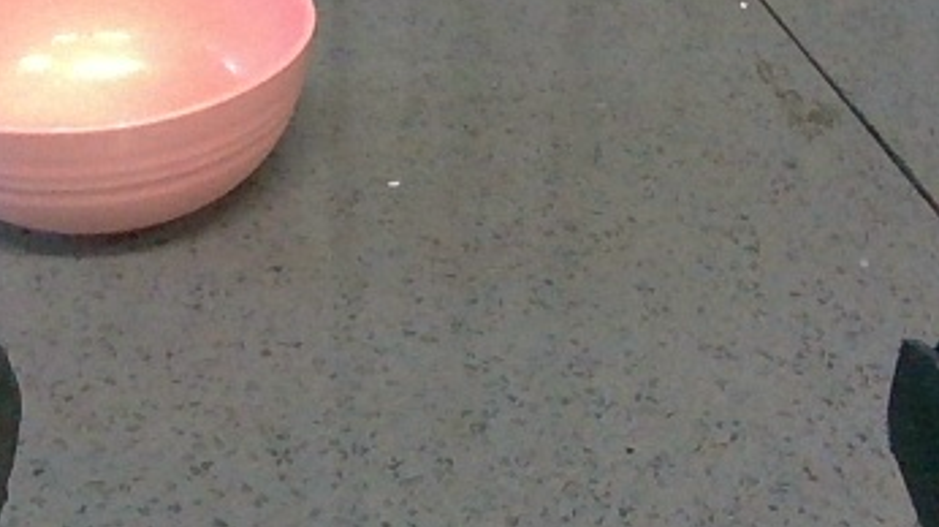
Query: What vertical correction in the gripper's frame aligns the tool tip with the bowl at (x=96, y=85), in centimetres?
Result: Down by 11.5 cm.
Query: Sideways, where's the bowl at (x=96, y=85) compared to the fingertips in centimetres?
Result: Left by 9.6 cm.
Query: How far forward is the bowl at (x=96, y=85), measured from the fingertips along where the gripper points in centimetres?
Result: 27.3 cm.
